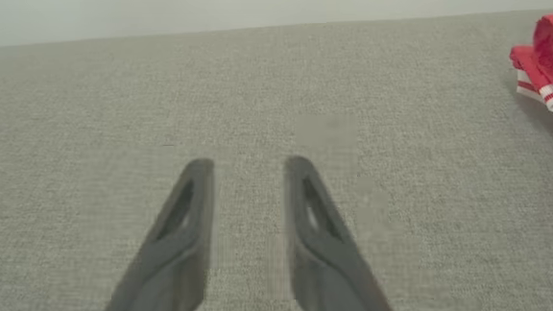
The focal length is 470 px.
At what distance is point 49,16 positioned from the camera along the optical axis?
602 mm

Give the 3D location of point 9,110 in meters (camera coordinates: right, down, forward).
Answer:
(-0.191, -0.032, 0.328)

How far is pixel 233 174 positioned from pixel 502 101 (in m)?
0.171

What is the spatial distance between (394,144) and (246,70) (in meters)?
0.137

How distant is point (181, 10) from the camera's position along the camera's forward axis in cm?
58.9

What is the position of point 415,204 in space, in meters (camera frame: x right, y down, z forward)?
(0.066, 0.024, 0.226)

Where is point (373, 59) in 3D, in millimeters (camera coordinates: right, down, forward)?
(71, -71, 348)

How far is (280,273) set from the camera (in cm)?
20.3

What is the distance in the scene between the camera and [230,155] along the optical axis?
26.6 cm

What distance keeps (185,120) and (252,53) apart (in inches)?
4.16

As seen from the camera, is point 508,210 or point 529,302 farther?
point 508,210

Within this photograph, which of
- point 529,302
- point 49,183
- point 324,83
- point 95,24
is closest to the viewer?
point 529,302

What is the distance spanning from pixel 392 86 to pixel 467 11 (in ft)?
1.060

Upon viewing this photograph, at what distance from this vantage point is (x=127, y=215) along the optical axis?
0.235m

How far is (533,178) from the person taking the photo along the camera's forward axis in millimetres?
235

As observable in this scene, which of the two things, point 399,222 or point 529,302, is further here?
point 399,222

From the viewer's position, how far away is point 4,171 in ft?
0.887

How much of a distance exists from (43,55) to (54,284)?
28.3 centimetres

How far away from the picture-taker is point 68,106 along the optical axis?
326 mm

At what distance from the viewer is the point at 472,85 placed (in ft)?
1.008

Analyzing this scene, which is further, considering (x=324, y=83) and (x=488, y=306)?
(x=324, y=83)

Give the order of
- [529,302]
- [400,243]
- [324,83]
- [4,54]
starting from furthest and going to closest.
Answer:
1. [4,54]
2. [324,83]
3. [400,243]
4. [529,302]

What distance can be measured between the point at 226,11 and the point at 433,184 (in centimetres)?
42.5
